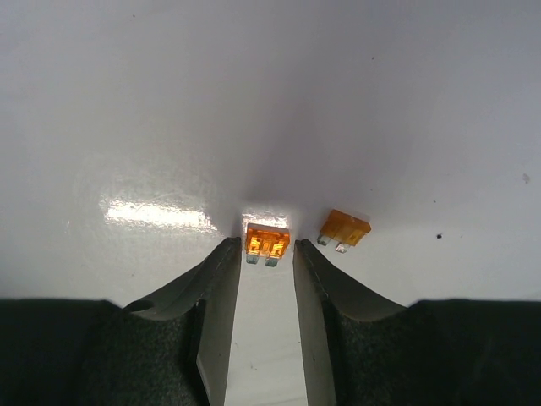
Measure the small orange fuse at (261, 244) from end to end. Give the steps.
Actual span ≈ 1.8 cm
Opposite edges: (246, 242), (285, 248)
Span in pixels = √((285 - 246)² + (248 - 242)²) = 39 px
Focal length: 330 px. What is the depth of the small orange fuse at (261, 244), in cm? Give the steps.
Depth = focal length × actual span / span in pixels = 330 × 1.8 / 39 = 15.2 cm
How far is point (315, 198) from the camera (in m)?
0.141
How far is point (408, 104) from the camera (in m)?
0.120
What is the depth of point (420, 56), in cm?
11.2
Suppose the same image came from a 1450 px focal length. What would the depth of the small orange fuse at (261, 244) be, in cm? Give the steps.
Depth = focal length × actual span / span in pixels = 1450 × 1.8 / 39 = 66.9 cm
